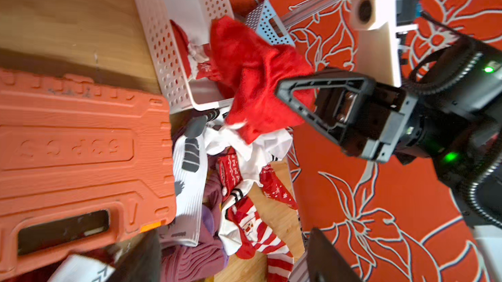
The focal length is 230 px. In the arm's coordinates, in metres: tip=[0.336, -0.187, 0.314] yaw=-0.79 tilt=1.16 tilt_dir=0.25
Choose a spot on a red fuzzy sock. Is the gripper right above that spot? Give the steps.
Red fuzzy sock: at (252, 71)
Spot straight below the gripper: (45, 230)
Offset right in the image ≈ 0.065 m
Offset up in the image ≈ 0.125 m
Image right, in the arm's axes = (cos(yaw), sin(yaw)) = (cos(-0.79), sin(-0.79)) = (0.704, -0.710)
Image up, in the arm's axes = (-sin(yaw), cos(yaw)) = (0.710, 0.704)
Move = offset right × image right + offset up × image up = 0.065 × (0.704, -0.710) + 0.125 × (0.710, 0.704) = (0.135, 0.042) m
Goal = tip + move = (0.336, -0.187) + (0.135, 0.042) = (0.471, -0.145) m
Length of the move = √(0.135² + 0.042²) = 0.141 m
Lined up (within 0.02 m)? 0.141 ≥ 0.02, so no
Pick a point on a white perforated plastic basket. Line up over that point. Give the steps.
White perforated plastic basket: at (150, 1)
Spot straight below the gripper: (45, 230)
Offset right in the image ≈ 0.042 m
Offset up in the image ≈ 0.342 m
Image right, in the arm's axes = (cos(yaw), sin(yaw)) = (cos(-0.79), sin(-0.79)) = (0.704, -0.710)
Image up, in the arm's axes = (-sin(yaw), cos(yaw)) = (0.710, 0.704)
Move = offset right × image right + offset up × image up = 0.042 × (0.704, -0.710) + 0.342 × (0.710, 0.704) = (0.272, 0.211) m
Goal = tip + move = (0.336, -0.187) + (0.272, 0.211) = (0.608, 0.024) m
Length of the move = √(0.272² + 0.211²) = 0.344 m
Lined up before moving (within 0.02 m)? 0.344 ≥ 0.02, so no
